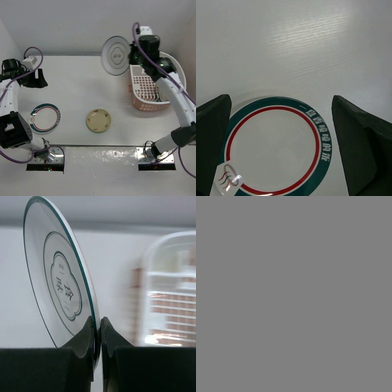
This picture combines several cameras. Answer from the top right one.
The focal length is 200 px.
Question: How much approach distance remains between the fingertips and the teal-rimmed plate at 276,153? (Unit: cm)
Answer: 2.8 cm.

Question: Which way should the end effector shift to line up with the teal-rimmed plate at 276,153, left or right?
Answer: Left.

